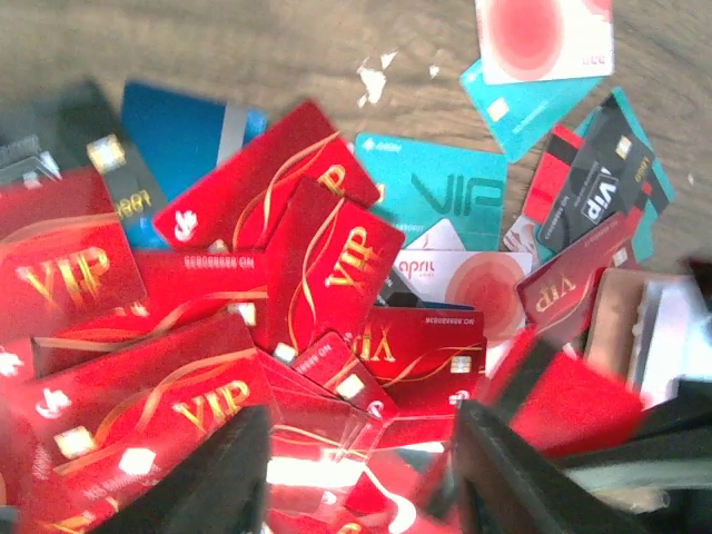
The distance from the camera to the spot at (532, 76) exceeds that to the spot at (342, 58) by 0.035 meters.
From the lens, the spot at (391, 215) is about 0.210 meters away.
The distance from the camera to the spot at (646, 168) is 0.263 meters.
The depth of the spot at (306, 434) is 0.194 meters.
